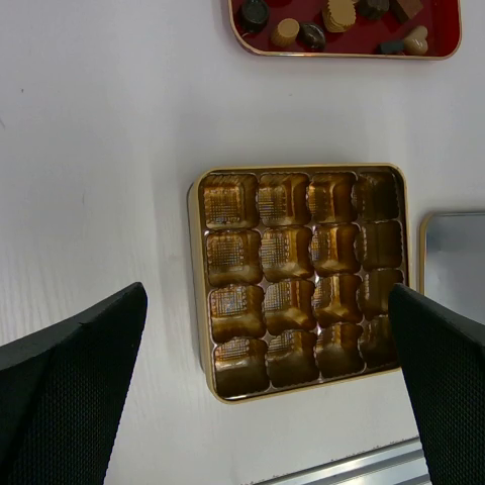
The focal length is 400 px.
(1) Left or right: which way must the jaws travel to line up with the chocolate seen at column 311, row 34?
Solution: Right.
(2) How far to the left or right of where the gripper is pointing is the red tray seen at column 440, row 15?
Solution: 0.176 metres to the right.
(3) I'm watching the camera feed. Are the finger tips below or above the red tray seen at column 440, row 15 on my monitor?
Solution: Below.
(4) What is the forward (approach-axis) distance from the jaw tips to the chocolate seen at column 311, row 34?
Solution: 0.290 metres.
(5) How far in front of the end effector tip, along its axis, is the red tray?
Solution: 0.358 metres.
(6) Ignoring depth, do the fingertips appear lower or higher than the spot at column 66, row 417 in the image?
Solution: Higher.
